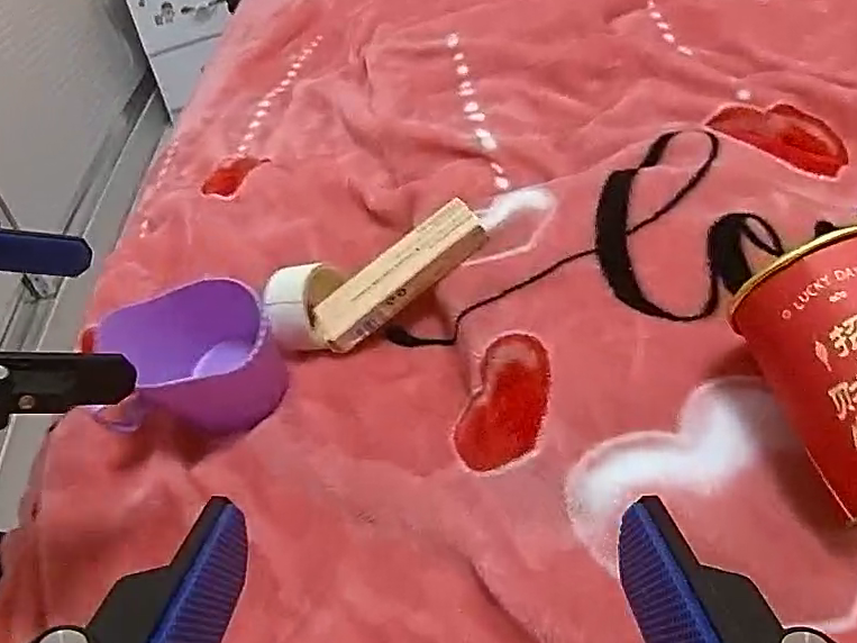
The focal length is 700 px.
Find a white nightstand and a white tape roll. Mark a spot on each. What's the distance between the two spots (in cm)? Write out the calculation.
White nightstand: pixel (167, 6), depth ≈ 148.4 cm
White tape roll: pixel (292, 296), depth ≈ 31.6 cm
Gap across the image ≈ 97.0 cm
Depth gap = 148.4 − 31.6 = 116.8 cm
Distance = √(gap across the image² + depth gap²) = √(97.0² + 116.8²) = 151.8 cm
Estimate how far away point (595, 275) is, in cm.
27.7
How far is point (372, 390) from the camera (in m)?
0.31
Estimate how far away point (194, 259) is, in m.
0.38
